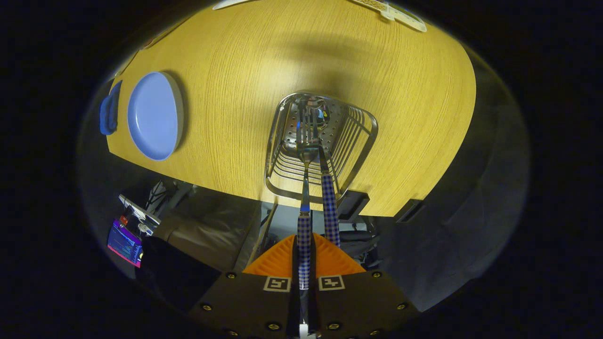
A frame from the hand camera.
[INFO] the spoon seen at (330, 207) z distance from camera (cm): 13
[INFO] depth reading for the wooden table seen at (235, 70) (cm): 15
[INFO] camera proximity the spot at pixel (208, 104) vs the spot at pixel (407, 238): spot at pixel (208, 104)
